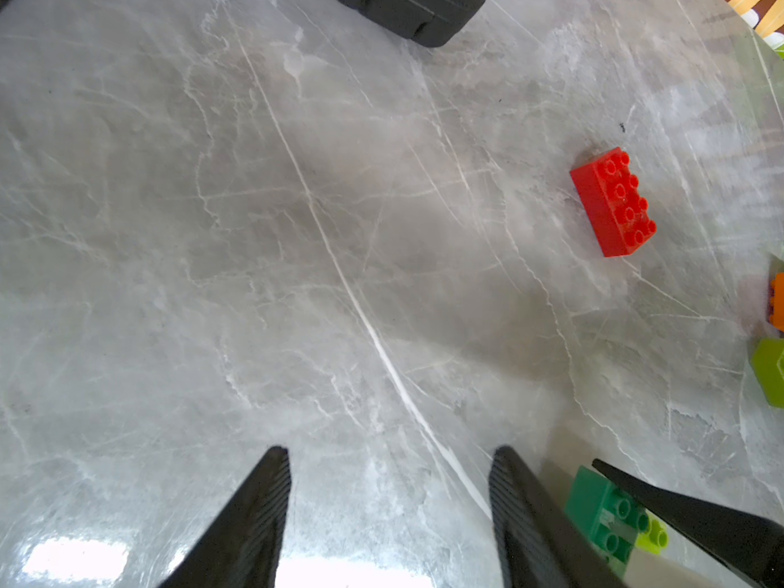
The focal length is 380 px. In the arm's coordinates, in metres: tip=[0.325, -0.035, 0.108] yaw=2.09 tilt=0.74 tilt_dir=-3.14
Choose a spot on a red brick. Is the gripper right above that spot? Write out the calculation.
Red brick: at (612, 202)
Going straight down, the gripper lands at: (308, 399)
Error right in the image ≈ 0.197 m
Error up in the image ≈ 0.106 m
Image right, in the arm's axes = (cos(yaw), sin(yaw)) = (cos(2.09), sin(2.09)) = (-0.496, 0.868)
Image up, in the arm's axes = (-sin(yaw), cos(yaw)) = (-0.868, -0.496)
Move = error right × image right + error up × image up = 0.197 × (-0.496, 0.868) + 0.106 × (-0.868, -0.496) = (-0.190, 0.118) m
Goal = tip + move = (0.325, -0.035) + (-0.190, 0.118) = (0.135, 0.083) m
Distance to move = √((-0.190)² + 0.118²) = 0.224 m
Lined up (within 0.02 m)? 0.224 ≥ 0.02, so no
